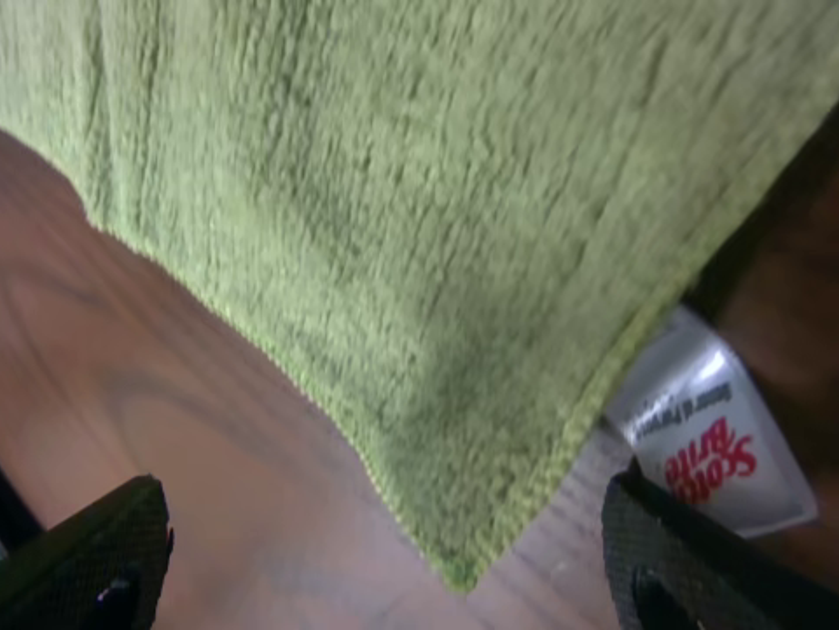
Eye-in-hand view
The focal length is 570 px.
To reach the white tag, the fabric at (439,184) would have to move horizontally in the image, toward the right.
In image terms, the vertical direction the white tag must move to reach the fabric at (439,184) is up.
